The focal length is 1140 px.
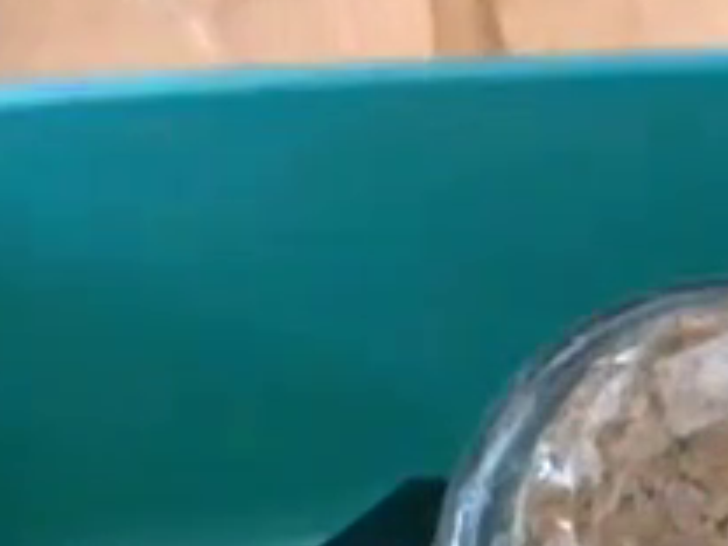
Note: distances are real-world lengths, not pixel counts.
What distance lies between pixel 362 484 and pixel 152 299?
0.153 feet

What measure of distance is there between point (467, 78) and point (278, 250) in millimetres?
36

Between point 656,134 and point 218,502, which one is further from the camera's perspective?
point 218,502

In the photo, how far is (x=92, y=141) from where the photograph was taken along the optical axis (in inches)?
5.45

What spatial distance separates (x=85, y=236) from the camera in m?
0.146

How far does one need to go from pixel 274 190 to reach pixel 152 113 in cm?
1.7

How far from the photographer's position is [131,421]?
0.167m

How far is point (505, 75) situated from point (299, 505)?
0.264 ft

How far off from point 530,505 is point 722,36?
20.6cm

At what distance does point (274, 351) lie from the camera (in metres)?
0.162

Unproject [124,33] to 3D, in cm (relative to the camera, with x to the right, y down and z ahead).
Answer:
(-5.0, -5.1, 26.0)

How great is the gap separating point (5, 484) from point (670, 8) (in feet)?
0.583

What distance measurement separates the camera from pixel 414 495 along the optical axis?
101 millimetres

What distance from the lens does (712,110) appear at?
13.4cm

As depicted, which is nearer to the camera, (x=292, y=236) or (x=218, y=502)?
(x=292, y=236)

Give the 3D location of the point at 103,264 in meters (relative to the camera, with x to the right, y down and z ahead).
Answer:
(-0.032, -0.001, 0.149)

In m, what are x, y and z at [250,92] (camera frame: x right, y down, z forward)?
(-0.012, -0.020, 0.133)

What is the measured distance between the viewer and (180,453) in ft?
0.563

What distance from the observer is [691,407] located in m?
0.071

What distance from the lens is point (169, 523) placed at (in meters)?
0.178
